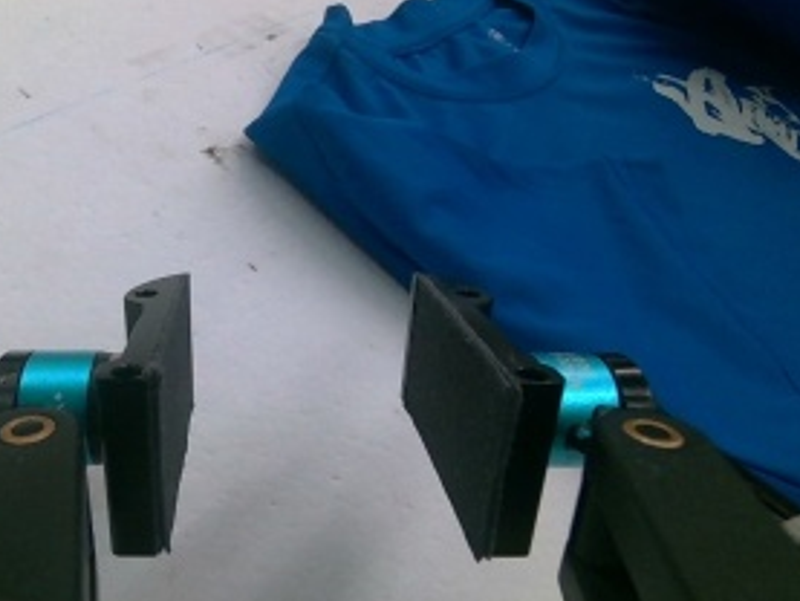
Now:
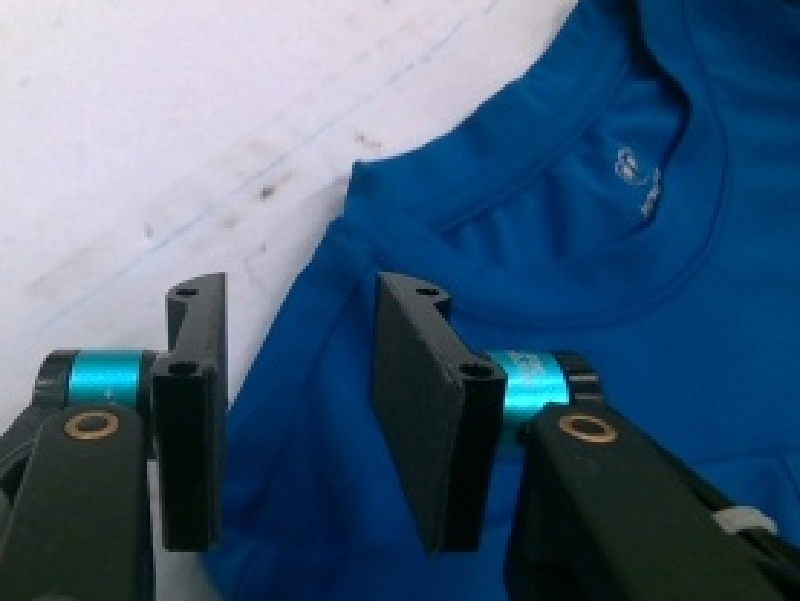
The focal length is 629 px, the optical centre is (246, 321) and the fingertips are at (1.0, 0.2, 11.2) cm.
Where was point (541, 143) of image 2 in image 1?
[442, 24]
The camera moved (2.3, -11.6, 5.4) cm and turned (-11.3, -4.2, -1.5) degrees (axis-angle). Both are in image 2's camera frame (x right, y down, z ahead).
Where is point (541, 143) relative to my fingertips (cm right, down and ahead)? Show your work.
Same point in image 1: (442, 24)
Lens distortion: small
Without the rotation = (442, 24) rotated by (11.3, 4.2, 1.5) degrees = (534, -151)
Shift in y = -151 - 143 = -294 px
Pixels from centre = -151 - 321 = -472 px
Depth = (focal length * move down - pixels from centre * move ahead) / shift = (629 * (-11.6) - (-472) * 5.4) / (-294) = (-7296.4 - (-2548.8)) / (-294) = -4747.6 / (-294) = 16.1 cm
Right of the camera = (x - centre x) * depth / focal length = (541 - 246) * 16.1 / 629 = 7.6 cm
Down from the camera = (y - centre y) * depth / focal length = (143 - 321) * 16.1 / 629 = -4.6 cm
Offset = (right, down, depth) - fingertips = (7.6, -4.6, 16.1) - (1.0, 0.2, 11.2) = (6.6, -4.8, 4.9) cm
Between the fingers? no
